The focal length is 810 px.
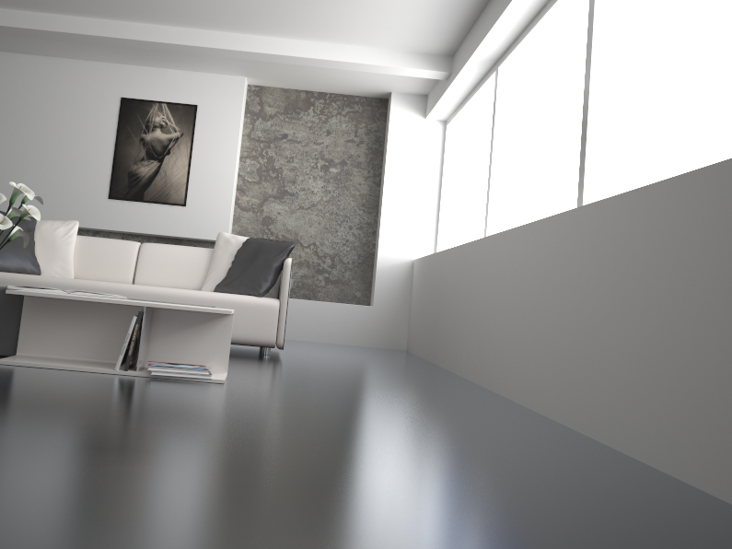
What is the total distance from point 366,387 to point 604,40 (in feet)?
6.71

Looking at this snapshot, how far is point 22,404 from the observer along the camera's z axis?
2448mm

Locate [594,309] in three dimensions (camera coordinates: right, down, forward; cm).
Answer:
(84, 13, 307)

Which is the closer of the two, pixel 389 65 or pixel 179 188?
pixel 389 65

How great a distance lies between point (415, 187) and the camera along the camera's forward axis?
25.9ft

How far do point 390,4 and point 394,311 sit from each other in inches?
126

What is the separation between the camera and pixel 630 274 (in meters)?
2.76

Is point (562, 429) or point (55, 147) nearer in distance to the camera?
point (562, 429)

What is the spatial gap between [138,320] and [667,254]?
2155mm

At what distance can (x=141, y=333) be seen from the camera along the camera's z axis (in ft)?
11.6

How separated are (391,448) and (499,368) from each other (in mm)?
2092

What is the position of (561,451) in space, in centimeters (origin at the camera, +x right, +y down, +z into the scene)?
(61, 55, 262)

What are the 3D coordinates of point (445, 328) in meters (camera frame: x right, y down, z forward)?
(0.57, 0.39, 5.98)

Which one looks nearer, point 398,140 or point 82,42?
point 82,42

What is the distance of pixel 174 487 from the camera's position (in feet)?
5.39

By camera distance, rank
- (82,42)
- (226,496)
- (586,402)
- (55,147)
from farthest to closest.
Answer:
(55,147) > (82,42) > (586,402) > (226,496)

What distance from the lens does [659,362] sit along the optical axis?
2508mm

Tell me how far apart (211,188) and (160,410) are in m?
5.34

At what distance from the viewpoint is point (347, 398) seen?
137 inches

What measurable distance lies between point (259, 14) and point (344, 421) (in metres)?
4.09

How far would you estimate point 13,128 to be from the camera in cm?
759

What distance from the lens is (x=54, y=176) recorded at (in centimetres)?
761

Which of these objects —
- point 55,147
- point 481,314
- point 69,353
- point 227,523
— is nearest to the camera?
point 227,523
